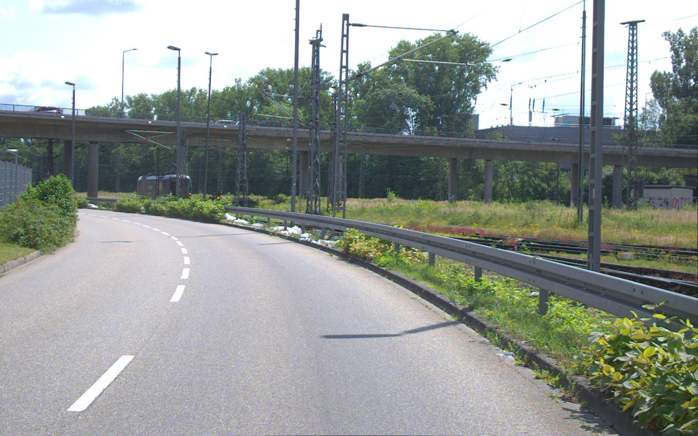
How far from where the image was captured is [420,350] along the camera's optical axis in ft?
39.9

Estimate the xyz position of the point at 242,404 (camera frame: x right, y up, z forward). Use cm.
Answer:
(-75, -137, 902)

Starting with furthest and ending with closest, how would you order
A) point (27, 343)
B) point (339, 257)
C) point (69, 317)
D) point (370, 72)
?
1. point (370, 72)
2. point (339, 257)
3. point (69, 317)
4. point (27, 343)

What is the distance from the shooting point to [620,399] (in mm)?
8541

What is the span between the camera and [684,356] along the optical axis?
22.1 feet

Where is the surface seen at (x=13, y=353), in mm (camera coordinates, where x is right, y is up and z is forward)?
(-3171, -1321, 11851)

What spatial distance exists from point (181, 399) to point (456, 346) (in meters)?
3.88

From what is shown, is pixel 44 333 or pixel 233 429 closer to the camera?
pixel 233 429

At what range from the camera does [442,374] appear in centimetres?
1053

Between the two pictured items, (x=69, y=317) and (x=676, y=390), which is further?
(x=69, y=317)

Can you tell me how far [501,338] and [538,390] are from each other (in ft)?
9.51

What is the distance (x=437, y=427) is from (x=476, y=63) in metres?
34.1

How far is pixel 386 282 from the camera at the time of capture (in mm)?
20496

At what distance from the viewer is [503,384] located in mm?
9941

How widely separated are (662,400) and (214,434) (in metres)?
2.87

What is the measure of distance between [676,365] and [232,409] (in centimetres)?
332

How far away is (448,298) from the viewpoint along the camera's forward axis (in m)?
16.6

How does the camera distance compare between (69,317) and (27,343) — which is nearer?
(27,343)

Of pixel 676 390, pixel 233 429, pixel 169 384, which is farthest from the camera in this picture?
pixel 169 384

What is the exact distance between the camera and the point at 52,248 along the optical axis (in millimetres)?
30321

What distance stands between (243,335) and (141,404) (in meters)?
4.43

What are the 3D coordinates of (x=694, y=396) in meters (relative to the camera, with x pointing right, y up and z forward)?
(1.85, -0.96, 6.62)

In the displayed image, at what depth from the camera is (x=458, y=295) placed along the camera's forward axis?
55.1 ft
